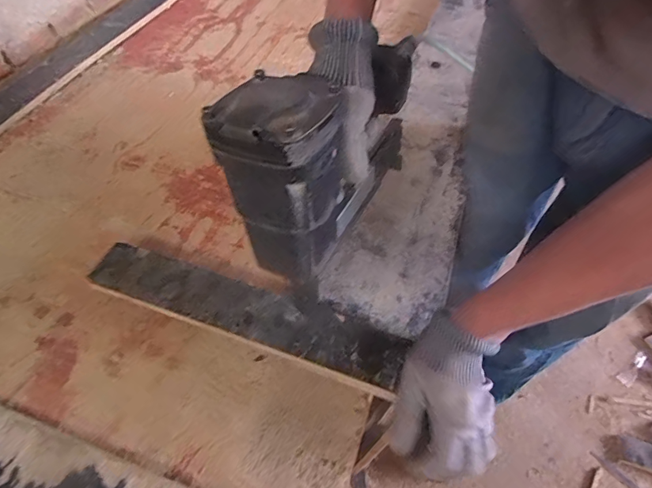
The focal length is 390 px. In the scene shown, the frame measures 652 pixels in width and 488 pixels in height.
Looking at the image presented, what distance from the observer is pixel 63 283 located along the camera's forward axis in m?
0.478

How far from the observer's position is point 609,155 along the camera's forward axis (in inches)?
15.74

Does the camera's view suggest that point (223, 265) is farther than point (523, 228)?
No

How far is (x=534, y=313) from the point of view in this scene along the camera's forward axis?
1.064 feet

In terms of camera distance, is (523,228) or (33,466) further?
(523,228)

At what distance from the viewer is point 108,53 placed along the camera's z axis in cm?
78.6

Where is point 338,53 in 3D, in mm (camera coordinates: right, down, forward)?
(10, -150, 308)

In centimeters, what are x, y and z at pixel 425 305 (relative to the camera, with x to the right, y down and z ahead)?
(11.8, 7.3, 46.6)

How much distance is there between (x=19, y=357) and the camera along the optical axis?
0.426 metres

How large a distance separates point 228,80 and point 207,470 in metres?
0.645

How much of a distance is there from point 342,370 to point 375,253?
162 mm

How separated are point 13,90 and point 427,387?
0.808 meters

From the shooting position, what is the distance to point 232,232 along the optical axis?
535mm

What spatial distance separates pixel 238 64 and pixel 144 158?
0.972ft

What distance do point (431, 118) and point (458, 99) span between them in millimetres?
82

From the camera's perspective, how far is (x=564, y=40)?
358 mm

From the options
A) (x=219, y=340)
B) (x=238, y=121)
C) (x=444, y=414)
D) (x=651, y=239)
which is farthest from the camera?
(x=219, y=340)

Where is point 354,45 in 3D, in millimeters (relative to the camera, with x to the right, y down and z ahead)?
(22, -155, 307)

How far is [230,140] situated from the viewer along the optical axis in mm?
232

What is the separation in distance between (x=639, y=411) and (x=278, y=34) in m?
1.245

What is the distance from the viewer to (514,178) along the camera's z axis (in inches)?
21.91

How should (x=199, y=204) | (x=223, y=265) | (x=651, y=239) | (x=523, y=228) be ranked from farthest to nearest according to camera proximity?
(x=523, y=228) → (x=199, y=204) → (x=223, y=265) → (x=651, y=239)

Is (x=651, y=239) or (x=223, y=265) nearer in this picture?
(x=651, y=239)
